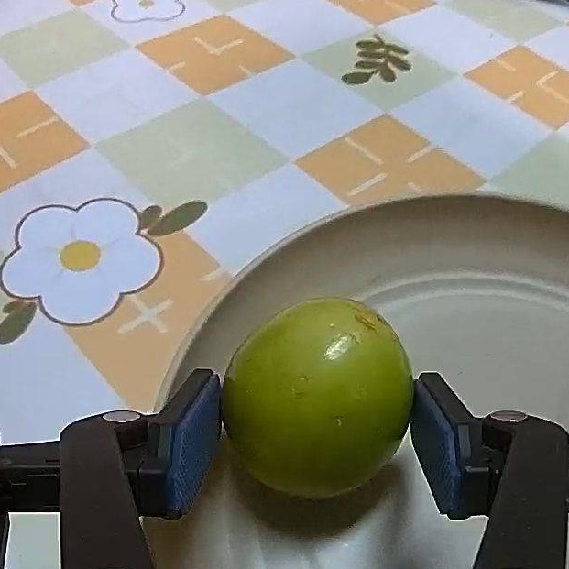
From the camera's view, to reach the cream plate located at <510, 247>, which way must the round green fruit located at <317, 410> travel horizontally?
Right

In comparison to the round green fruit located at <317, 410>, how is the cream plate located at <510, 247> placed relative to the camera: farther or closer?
Farther

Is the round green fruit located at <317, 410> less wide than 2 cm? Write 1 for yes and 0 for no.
0

